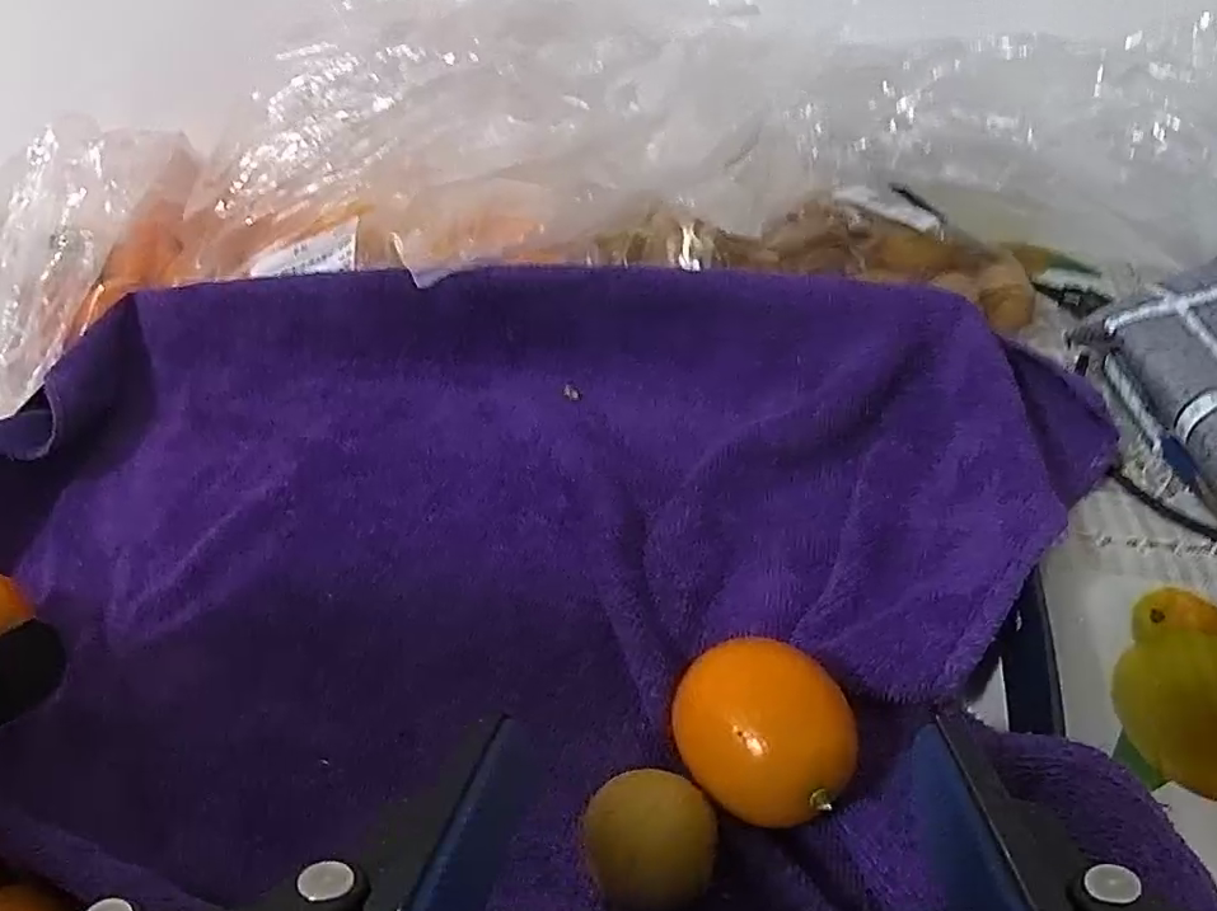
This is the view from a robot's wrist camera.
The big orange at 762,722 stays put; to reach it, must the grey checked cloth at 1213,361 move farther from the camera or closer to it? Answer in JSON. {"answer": "closer"}
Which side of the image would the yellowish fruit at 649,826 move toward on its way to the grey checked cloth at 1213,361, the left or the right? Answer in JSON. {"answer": "right"}
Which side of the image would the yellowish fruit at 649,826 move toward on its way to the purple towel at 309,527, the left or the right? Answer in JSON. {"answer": "left"}
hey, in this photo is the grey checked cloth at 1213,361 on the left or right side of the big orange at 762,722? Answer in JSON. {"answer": "right"}
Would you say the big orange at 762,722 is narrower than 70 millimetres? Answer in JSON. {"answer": true}
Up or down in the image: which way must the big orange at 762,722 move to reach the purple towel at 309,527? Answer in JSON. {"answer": "up"}
